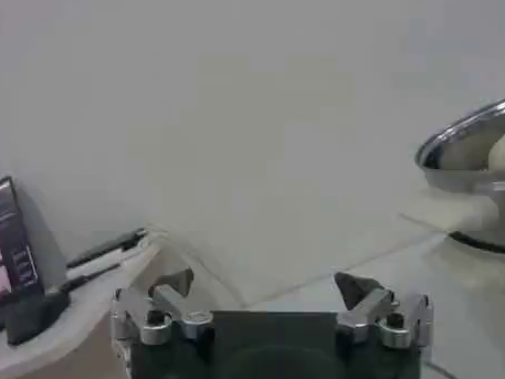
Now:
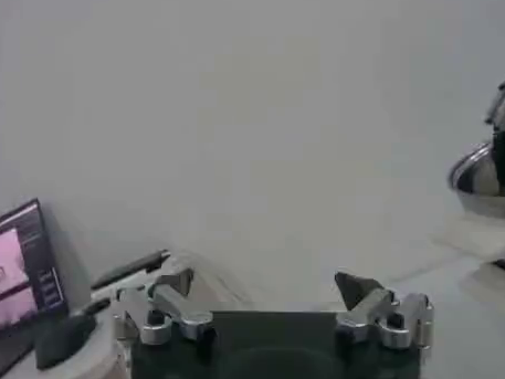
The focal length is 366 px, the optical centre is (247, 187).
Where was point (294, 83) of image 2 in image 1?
[271, 60]
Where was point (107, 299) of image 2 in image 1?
[82, 278]
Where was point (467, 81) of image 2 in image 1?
[442, 61]
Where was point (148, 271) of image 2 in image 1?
[124, 249]
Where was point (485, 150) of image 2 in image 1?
[453, 130]
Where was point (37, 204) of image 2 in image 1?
[9, 182]
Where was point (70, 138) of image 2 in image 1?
[42, 114]
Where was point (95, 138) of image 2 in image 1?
[68, 115]
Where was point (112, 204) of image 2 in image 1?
[87, 183]
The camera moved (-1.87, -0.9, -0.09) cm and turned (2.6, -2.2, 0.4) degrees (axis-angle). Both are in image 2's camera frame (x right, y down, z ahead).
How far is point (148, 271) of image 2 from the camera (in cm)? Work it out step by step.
Match in image 1: (124, 249)
Lens distortion: small
With the camera's turn undone = (124, 249) rotated by (-2.6, 2.2, -0.4) degrees = (139, 266)
Shift in x = 139 − 148 = -9 px, too small to triangulate
Depth ≈ 69.2 cm
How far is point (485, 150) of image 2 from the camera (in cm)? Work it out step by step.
Match in image 1: (453, 130)
Lens distortion: small
With the camera's turn undone = (453, 130) rotated by (-2.6, 2.2, -0.4) degrees = (470, 144)
Shift in x = 470 − 485 = -15 px
Pixels from centre = 470 − 247 = 223 px
Depth = (focal length × move right − pixels from centre × move ahead) / shift = (366 × (-1.87) − 223 × (-0.09)) / (-15) = (-684.42 − (-20.07)) / (-15) = -664.35 / (-15) = 44.3 cm
